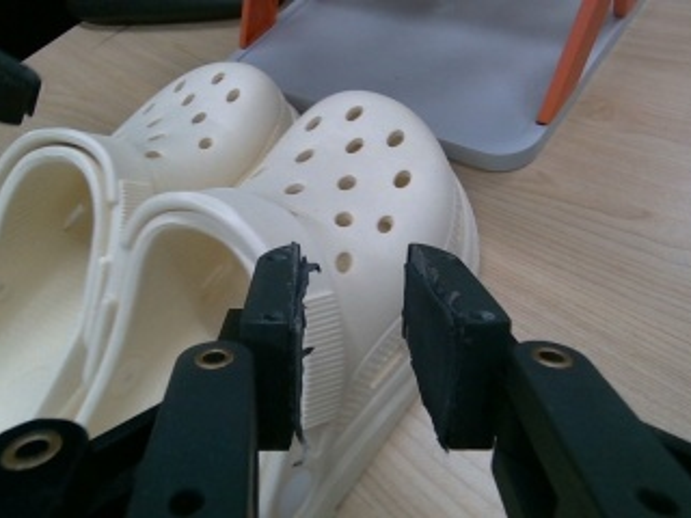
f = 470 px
Question: The spot at pixel (655, 417) or the spot at pixel (504, 443), farther from camera?
Answer: spot at pixel (655, 417)

Question: The spot at pixel (532, 108) or the spot at pixel (102, 65), farther from camera?
Answer: spot at pixel (102, 65)

Question: The spot at pixel (415, 482) or the spot at pixel (504, 236), farther from camera?
Answer: spot at pixel (504, 236)

Question: Depth of the spot at pixel (581, 191) from the viewer, in cm? Number only.
Answer: 24.3

Question: For the log: distance between the spot at pixel (532, 108) and the spot at pixel (504, 443), in cm? Number only.
Answer: 23.3

